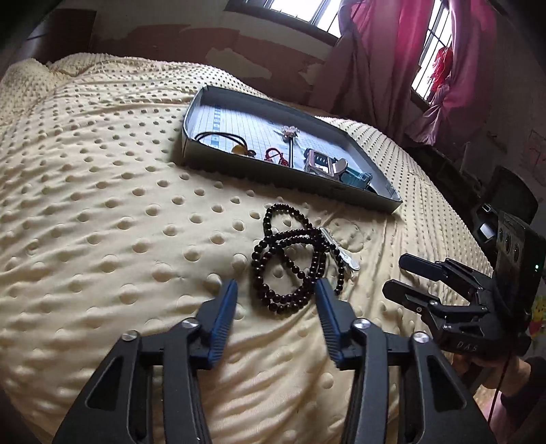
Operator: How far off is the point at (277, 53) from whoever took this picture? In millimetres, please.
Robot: Roughly 817 mm.
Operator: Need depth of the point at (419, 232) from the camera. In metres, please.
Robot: About 0.299 m.
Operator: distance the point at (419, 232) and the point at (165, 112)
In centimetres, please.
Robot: Close to 45.2 cm.
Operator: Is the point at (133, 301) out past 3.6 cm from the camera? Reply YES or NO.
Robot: YES
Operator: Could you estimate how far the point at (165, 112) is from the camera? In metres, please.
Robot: About 0.244 m from the camera.
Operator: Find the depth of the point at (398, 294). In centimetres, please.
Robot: Roughly 14.9 cm.
